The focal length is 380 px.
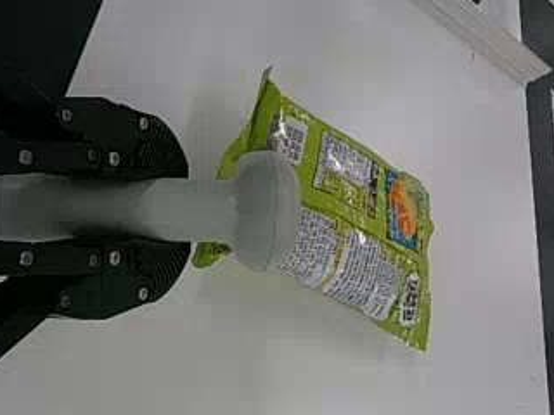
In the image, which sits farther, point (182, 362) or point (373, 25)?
point (373, 25)

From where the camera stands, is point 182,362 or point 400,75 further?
point 400,75

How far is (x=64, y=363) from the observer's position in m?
0.24

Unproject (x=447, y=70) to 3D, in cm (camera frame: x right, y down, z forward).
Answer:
(23.9, -19.4, 50.8)

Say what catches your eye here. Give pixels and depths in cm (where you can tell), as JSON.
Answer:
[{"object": "scanner", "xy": [267, 213]}, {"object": "green bag", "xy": [350, 225], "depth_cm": 29.5}]

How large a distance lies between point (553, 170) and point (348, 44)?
2.30 m

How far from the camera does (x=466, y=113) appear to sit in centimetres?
50.6

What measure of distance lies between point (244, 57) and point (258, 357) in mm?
264

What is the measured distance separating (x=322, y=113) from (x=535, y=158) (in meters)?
2.20

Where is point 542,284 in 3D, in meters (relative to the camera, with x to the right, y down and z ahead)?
(1.359, 0.396, 1.811)

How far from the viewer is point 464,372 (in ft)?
1.30

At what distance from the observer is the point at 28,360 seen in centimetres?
22.9

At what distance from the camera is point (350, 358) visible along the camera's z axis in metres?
0.33

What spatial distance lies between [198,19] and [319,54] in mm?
132

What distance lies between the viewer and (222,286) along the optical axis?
292 millimetres

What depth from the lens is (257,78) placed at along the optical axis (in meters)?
0.36

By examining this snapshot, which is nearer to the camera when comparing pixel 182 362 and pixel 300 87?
pixel 182 362

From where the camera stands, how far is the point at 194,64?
0.33 metres
